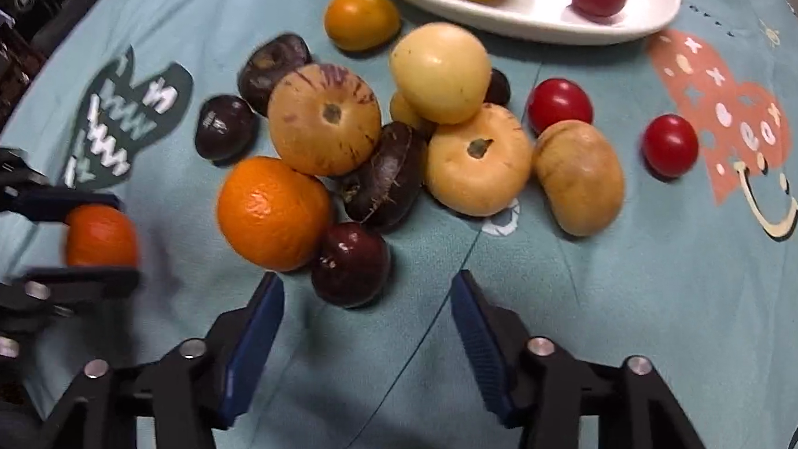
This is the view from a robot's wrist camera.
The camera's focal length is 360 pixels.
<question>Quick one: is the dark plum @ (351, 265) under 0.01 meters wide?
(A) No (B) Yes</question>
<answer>A</answer>
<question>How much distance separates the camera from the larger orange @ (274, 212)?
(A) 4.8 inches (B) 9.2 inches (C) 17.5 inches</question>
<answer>A</answer>
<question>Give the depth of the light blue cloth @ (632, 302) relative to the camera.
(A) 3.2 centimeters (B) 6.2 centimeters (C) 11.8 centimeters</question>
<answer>C</answer>
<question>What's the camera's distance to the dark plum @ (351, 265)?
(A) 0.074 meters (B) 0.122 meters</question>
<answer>B</answer>
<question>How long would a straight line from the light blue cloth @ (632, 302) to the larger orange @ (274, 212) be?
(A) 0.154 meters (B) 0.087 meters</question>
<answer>A</answer>
